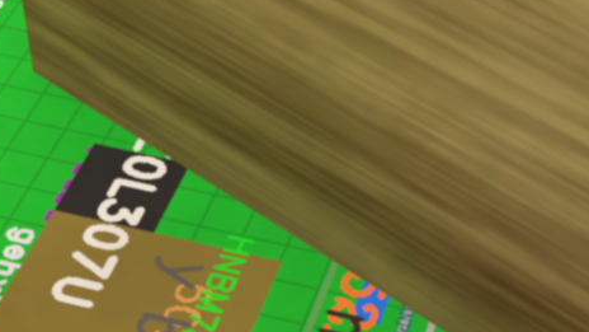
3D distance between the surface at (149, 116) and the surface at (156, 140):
1.1 centimetres.
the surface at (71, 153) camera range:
63.4 centimetres.
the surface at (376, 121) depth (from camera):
52.9 centimetres.
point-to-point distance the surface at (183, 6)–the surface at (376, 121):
8.7 centimetres.
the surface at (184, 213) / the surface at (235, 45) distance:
8.0 centimetres.
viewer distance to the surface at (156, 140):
63.2 centimetres.
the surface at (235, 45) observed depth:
56.1 centimetres.
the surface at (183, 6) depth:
57.0 centimetres.
